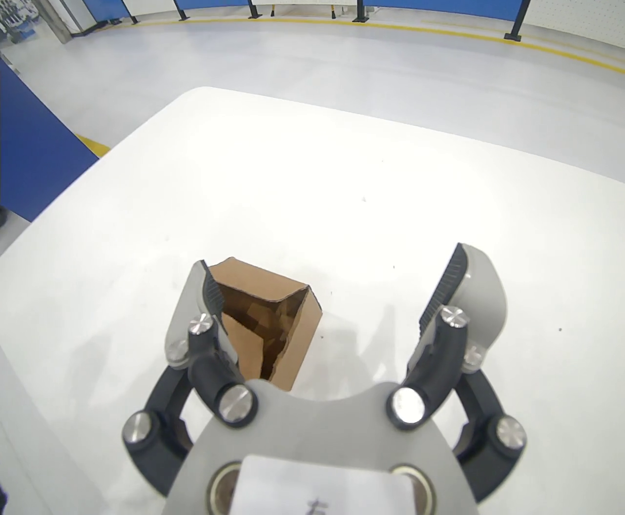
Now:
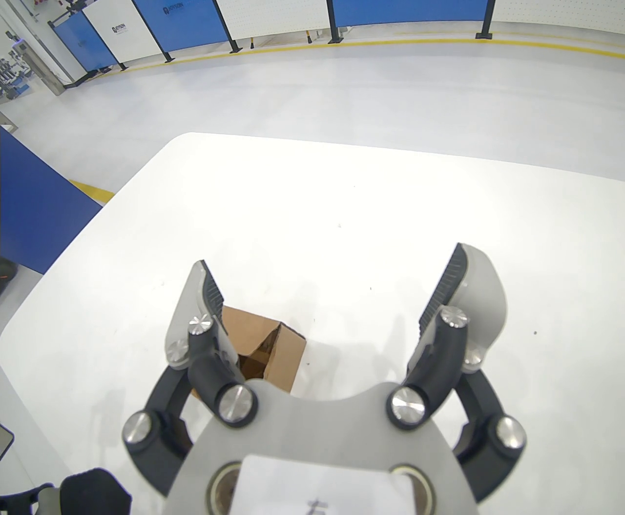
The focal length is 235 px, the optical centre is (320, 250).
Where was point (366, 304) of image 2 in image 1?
[388, 282]
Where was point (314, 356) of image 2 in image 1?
[329, 330]
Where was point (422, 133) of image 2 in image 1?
[440, 127]
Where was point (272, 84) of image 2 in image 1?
[290, 56]
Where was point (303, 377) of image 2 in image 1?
[317, 350]
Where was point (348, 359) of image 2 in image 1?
[365, 336]
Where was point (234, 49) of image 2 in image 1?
[253, 15]
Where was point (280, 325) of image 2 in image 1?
[307, 287]
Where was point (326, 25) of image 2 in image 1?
[353, 2]
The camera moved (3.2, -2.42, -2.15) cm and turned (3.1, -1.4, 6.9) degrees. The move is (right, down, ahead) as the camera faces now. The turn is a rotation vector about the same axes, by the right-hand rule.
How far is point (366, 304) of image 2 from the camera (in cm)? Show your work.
Same point in image 1: (388, 282)
Lens distortion: small
Without the rotation = (388, 282) rotated by (-3.1, 1.4, -6.9) degrees = (399, 286)
Disparity in x = 399 - 366 = 33 px
Pixels from centre = 399 - 320 = 79 px
Depth = (focal length * move right - pixels from centre * move ahead) / disparity = (235 * 3.2 - 79 * (-2.15)) / 33 = (752 - (-169.85)) / 33 = 921.85 / 33 = 27.9 cm
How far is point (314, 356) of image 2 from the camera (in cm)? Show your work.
Same point in image 1: (329, 330)
Lens distortion: small
Without the rotation = (329, 330) rotated by (-3.1, 1.4, -6.9) degrees = (346, 343)
Disparity in x = 346 - 314 = 32 px
Pixels from centre = 346 - 320 = 26 px
Depth = (focal length * move right - pixels from centre * move ahead) / disparity = (235 * 3.2 - 26 * (-2.15)) / 32 = (752 - (-55.9)) / 32 = 807.9 / 32 = 25.2 cm
